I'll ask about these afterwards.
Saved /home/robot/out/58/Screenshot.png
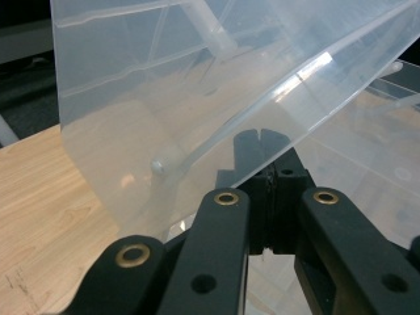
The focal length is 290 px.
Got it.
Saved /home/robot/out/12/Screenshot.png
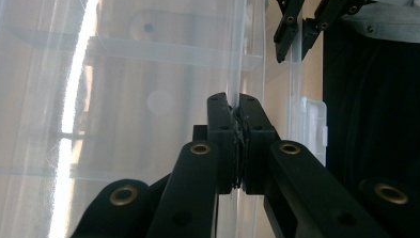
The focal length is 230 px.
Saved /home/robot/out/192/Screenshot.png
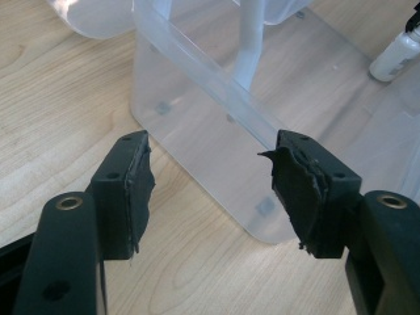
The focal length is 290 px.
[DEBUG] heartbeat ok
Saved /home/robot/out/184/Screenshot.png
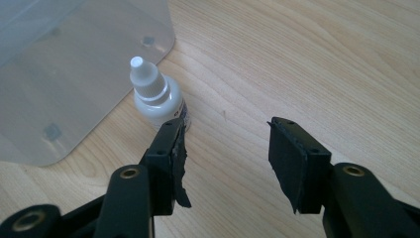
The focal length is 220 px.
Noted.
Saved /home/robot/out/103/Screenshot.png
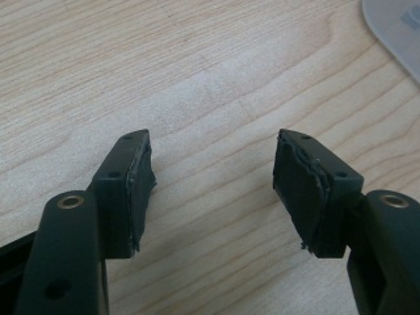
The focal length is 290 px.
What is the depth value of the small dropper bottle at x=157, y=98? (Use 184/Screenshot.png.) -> 123 mm
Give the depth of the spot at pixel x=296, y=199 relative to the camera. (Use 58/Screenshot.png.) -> 85 mm
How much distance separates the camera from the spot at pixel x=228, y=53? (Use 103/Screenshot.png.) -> 129 mm
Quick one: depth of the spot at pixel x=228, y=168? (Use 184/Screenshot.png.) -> 166 mm
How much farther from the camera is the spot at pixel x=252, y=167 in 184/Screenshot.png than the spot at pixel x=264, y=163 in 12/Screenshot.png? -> 80 mm
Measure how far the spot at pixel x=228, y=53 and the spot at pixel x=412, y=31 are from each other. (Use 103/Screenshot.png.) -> 91 mm
